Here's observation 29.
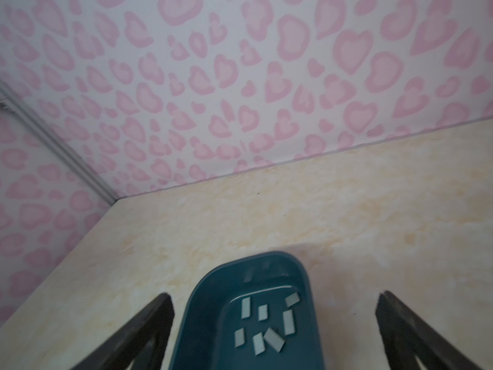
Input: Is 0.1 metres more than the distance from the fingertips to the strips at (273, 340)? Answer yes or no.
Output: No.
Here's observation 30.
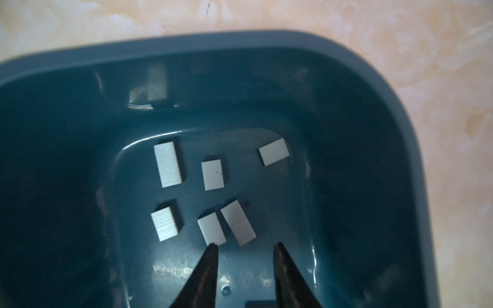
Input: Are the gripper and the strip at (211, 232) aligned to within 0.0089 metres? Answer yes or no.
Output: No.
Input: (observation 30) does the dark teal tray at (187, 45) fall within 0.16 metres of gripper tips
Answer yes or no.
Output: Yes.
